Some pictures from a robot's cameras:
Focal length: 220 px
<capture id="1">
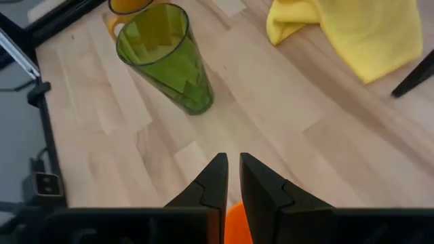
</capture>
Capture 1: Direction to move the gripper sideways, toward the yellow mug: left.
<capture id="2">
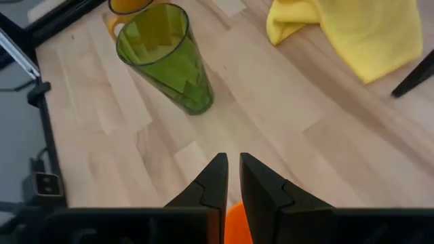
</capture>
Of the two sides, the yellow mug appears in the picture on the left.
